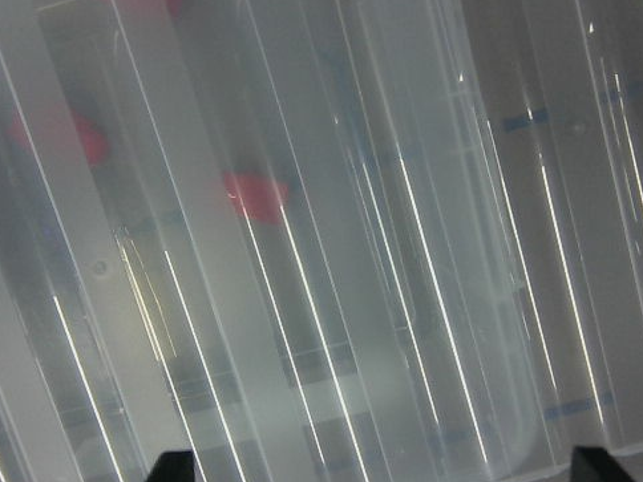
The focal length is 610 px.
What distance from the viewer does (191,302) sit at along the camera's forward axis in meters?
0.329

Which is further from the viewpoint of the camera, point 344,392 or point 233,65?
point 344,392

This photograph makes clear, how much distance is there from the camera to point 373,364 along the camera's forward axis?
0.331 m

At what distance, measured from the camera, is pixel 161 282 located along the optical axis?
0.327 meters

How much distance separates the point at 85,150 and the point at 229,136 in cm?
7.4

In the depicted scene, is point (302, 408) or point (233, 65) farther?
point (302, 408)

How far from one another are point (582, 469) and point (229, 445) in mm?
236

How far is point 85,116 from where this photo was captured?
31.6cm

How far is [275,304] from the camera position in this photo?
1.076ft

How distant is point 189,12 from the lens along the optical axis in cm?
30.8

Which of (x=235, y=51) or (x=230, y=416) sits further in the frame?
(x=230, y=416)

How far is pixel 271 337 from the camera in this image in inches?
13.00

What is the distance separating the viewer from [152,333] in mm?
331

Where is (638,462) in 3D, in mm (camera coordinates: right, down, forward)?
(169, 119, 323)

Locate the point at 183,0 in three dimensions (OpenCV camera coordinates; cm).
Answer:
(-6.9, -12.0, 30.8)

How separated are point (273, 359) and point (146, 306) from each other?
0.073m

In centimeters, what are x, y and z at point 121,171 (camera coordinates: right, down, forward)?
(-10.3, -3.6, 32.0)

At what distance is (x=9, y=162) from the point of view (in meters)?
0.320

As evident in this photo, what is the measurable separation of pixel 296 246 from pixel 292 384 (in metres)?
0.075

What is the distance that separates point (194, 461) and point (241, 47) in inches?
8.72
